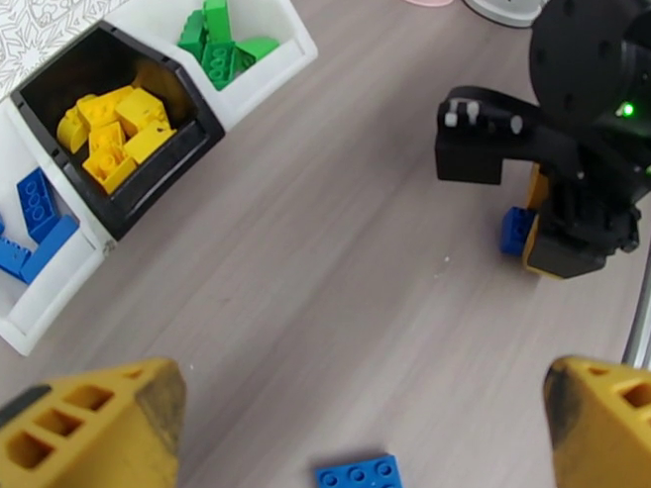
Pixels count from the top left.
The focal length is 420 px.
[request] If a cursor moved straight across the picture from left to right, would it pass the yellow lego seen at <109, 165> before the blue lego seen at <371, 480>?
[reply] yes
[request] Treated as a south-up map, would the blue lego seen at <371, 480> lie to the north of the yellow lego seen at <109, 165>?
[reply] yes
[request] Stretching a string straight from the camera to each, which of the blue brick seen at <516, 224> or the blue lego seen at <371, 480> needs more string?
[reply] the blue brick
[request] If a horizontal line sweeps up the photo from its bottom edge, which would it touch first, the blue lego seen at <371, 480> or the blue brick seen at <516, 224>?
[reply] the blue lego
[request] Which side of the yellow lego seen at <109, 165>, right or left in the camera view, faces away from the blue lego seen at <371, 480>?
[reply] left
